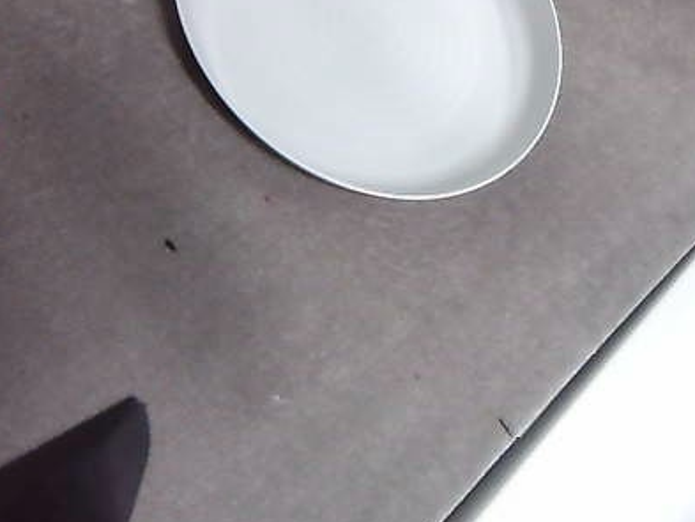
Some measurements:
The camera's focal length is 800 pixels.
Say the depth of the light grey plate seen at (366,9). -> Roughly 37.5 cm
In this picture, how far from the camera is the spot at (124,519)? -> Roughly 12.1 cm
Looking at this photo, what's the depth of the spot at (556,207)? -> Roughly 38.5 cm
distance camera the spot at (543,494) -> Roughly 34.4 cm
